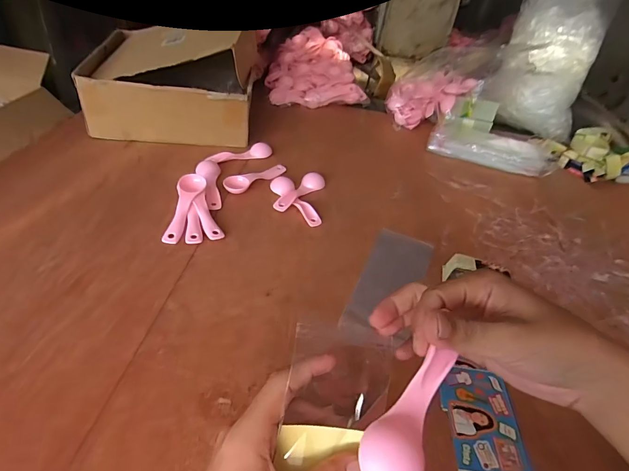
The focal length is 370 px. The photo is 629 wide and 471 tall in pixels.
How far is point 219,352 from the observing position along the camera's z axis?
1.112ft

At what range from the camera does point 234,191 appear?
530mm

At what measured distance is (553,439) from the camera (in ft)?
1.044

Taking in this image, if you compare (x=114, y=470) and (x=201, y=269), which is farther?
(x=201, y=269)

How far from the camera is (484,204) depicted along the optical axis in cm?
59.7

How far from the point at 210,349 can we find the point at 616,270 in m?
0.538

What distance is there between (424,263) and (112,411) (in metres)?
0.360

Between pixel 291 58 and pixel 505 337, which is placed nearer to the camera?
pixel 505 337

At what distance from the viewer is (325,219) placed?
514mm

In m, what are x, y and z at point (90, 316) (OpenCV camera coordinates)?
(-0.216, 0.079, 0.352)

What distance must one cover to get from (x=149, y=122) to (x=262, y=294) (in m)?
0.378

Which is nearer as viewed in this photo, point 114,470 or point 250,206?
point 114,470

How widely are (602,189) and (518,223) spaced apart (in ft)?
0.887

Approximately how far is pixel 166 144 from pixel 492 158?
1.893 ft

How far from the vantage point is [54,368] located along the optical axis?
0.308 meters

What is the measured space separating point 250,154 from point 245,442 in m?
0.502

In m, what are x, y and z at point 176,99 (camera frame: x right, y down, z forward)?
(-0.218, -0.215, 0.579)

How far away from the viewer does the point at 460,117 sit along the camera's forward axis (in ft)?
2.509

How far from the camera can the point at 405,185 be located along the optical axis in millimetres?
609

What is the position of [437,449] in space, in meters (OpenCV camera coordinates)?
(0.099, 0.173, 0.302)

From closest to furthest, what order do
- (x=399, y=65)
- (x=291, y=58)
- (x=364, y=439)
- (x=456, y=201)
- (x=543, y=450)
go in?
(x=364, y=439) < (x=543, y=450) < (x=456, y=201) < (x=291, y=58) < (x=399, y=65)

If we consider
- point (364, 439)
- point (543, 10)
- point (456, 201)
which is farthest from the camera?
point (543, 10)

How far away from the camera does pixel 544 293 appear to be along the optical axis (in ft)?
1.481
